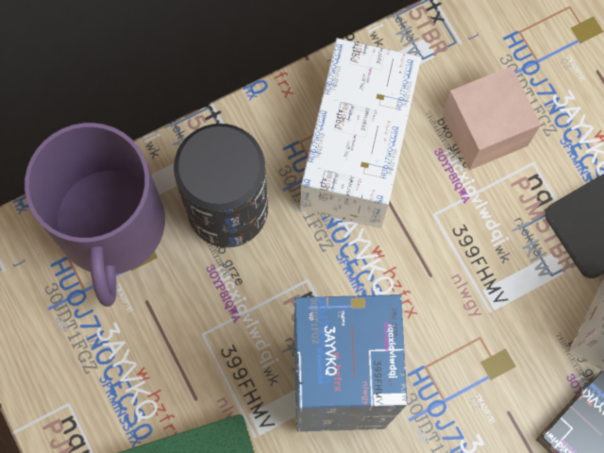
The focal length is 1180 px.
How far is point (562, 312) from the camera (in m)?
0.943
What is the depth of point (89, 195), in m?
0.959
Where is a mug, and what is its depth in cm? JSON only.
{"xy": [95, 201], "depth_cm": 95.8}
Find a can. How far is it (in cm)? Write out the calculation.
Location: (223, 184)
Opposite edges: (179, 189), (265, 181)
Span in pixels = √((265 - 179)² + (189 - 181)²) = 86 px
Physical span ≈ 6.2 cm
Depth = focal length · physical span / span in pixels = 1180 · 6.2 / 86 = 85.1 cm
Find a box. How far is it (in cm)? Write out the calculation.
Location: (359, 133)
Opposite edges: (339, 218), (378, 48)
Span in pixels = √((378 - 339)² + (218 - 48)²) = 174 px
Physical span ≈ 13.9 cm
Depth = focal length · physical span / span in pixels = 1180 · 13.9 / 174 = 94.3 cm
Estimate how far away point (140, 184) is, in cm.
96.2
